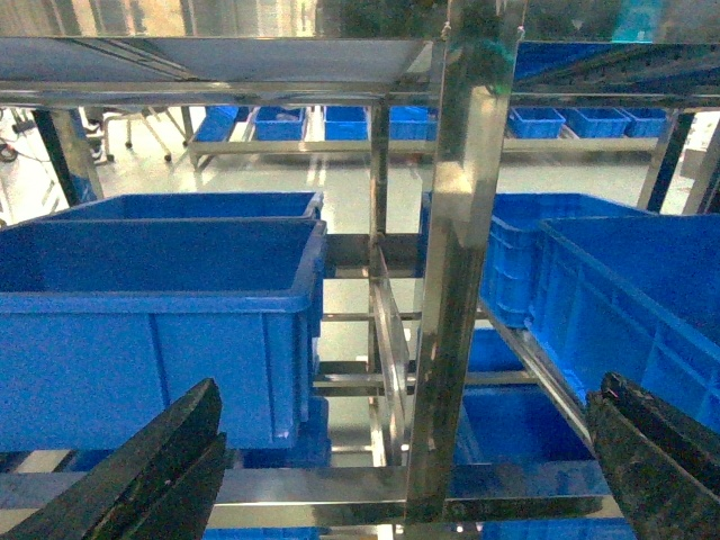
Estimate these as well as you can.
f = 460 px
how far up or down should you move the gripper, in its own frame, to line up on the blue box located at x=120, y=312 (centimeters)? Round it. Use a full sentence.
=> The gripper's vertical error to the blue box located at x=120, y=312, expressed in its own frame, is 15 centimeters down.
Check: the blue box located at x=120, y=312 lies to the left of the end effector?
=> yes
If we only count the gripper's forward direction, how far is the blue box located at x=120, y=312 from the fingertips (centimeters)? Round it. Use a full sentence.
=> The approach-axis offset between the TCP and the blue box located at x=120, y=312 is 25 centimeters.
